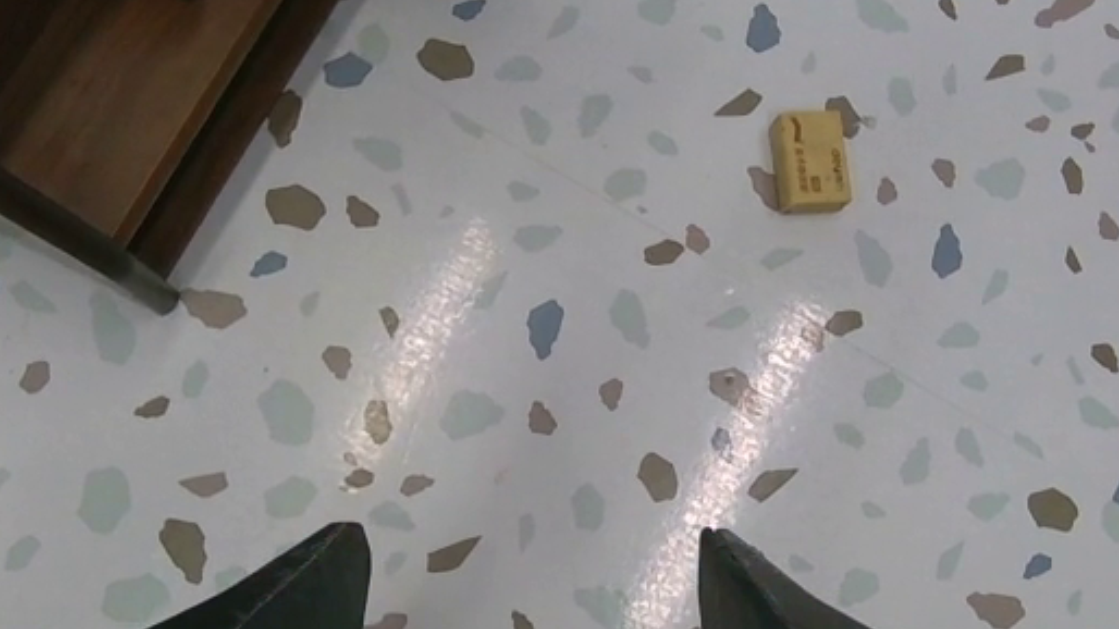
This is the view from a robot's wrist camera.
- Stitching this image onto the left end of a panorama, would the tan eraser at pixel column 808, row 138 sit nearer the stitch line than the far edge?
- yes
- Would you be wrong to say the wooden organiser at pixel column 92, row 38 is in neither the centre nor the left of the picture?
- yes
